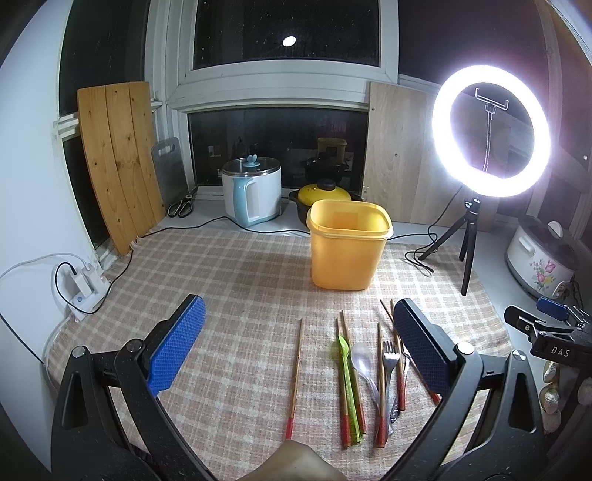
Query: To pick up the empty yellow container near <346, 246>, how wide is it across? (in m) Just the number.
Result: 0.125
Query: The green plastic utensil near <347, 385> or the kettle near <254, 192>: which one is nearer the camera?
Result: green plastic utensil
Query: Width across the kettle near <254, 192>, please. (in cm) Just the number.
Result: 16.1
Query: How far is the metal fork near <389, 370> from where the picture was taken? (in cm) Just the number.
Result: 26.9
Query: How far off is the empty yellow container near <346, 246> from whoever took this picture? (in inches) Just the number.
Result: 14.0
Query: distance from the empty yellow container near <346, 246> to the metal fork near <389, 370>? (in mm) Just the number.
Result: 206
